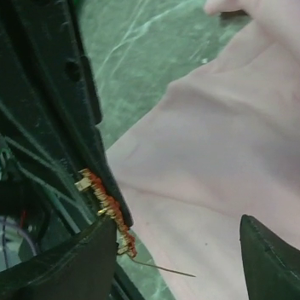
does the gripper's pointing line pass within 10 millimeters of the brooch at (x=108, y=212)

no

